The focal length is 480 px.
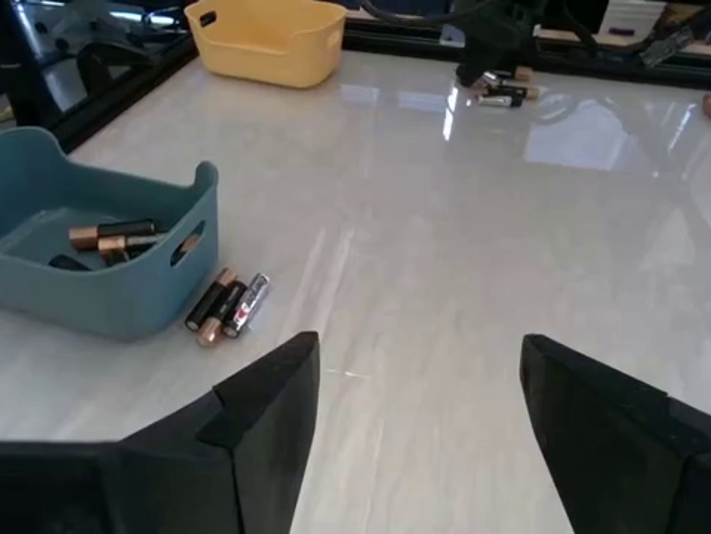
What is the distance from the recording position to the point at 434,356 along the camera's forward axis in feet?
0.823

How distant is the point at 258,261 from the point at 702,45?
2.032 feet

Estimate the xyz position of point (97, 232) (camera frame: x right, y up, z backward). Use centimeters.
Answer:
(-15.5, 2.1, -29.0)

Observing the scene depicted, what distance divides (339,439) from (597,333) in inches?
6.13

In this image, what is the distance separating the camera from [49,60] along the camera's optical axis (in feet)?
8.457

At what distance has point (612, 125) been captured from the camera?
1.466ft

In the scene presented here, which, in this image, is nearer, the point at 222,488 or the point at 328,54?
the point at 222,488

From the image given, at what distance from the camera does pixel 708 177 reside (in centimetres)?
38.5

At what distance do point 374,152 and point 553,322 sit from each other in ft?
0.684

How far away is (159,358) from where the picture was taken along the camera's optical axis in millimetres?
246

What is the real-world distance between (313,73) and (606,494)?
1.534 ft

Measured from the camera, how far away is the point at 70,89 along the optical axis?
7.701 feet

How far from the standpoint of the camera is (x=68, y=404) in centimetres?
22.6

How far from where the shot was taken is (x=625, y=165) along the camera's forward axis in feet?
1.300

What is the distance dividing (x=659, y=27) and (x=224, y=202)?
1.612 ft

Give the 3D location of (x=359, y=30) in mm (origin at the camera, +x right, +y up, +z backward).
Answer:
(5, 288, -586)

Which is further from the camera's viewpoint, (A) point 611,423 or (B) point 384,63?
(B) point 384,63

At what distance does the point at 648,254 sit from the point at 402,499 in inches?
9.27

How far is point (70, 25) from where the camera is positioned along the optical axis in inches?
111.93

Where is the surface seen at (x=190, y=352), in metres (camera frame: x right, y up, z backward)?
(-0.086, -0.044, -0.250)

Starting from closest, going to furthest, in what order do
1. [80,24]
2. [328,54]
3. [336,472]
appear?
1. [336,472]
2. [328,54]
3. [80,24]

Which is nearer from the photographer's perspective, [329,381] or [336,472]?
[336,472]

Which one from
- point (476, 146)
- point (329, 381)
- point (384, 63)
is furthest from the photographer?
point (384, 63)
